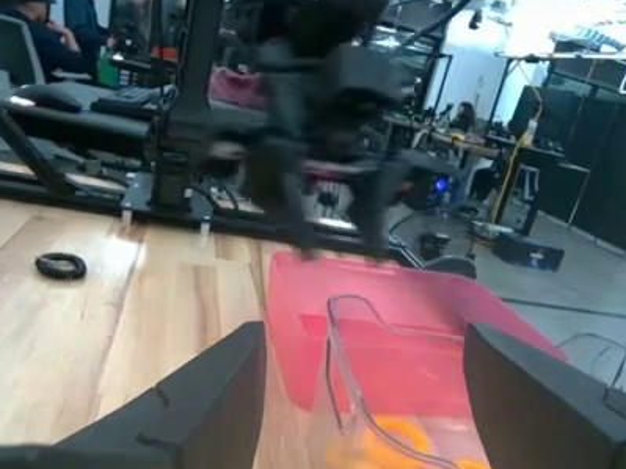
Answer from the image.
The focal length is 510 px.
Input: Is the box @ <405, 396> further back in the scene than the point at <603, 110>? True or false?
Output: False
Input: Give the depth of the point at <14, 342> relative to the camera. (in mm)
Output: ~391 mm
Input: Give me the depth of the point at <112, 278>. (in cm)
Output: ~53.0 cm
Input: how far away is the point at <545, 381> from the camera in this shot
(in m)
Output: ~0.075 m
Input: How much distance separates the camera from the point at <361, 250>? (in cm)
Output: ~80.0 cm
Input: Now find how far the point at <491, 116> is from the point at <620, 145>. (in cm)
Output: ~124.4 cm
